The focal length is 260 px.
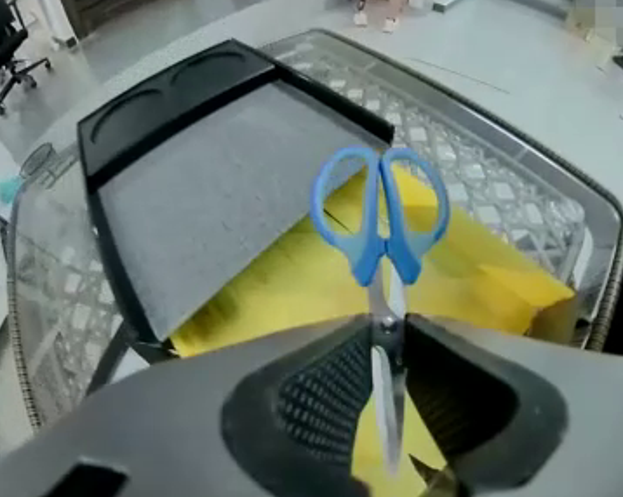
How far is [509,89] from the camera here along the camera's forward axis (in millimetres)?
1187

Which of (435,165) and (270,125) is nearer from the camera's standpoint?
(270,125)

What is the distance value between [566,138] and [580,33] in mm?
2735

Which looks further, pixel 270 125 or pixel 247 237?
pixel 270 125

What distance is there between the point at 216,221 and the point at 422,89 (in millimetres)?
321

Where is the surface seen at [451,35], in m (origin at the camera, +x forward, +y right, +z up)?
(1.544, 1.121, 1.829)

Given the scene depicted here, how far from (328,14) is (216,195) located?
2.82 m

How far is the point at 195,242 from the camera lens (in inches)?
6.50

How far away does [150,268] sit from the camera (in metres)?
0.16

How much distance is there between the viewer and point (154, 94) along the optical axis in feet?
0.73

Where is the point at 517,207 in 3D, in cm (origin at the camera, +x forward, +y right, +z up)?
(21.6, 21.2, 3.5)

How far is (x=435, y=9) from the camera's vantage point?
181.7 cm

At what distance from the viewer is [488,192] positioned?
22.9 centimetres

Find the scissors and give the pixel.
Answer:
(380, 214)

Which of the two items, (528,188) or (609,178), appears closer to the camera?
(528,188)

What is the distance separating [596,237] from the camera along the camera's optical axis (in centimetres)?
17.7

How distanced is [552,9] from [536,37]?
67.56 inches

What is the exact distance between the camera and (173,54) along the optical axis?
138.3 centimetres
